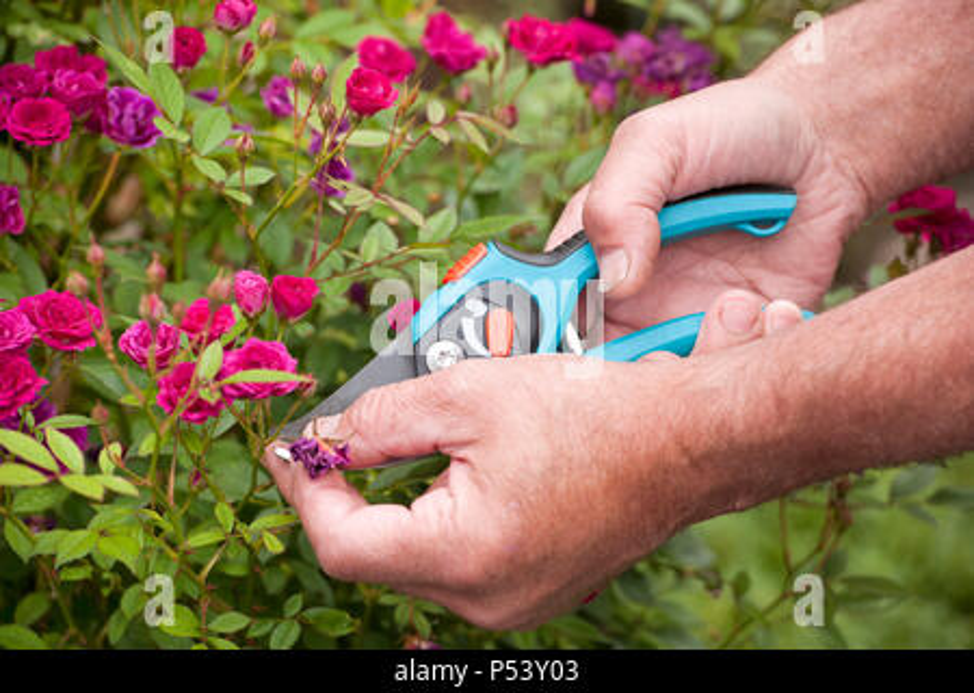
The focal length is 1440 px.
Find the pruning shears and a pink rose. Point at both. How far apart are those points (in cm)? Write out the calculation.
Pruning shears: pixel (546, 299), depth ≈ 58.2 cm
Pink rose: pixel (63, 319), depth ≈ 49.6 cm
Offset in the image plane ≈ 17.0 cm
Depth offset = 58.2 - 49.6 = 8.6 cm
Straight-line distance = √(offset in the image plane² + depth offset²) = √(17.0² + 8.6²) = 19.1 cm
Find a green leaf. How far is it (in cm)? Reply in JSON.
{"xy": [262, 377], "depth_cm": 46.9}
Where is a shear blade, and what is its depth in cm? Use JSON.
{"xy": [362, 382], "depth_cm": 54.8}
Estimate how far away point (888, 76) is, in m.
0.68
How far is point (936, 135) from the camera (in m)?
0.67
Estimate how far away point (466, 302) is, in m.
0.56
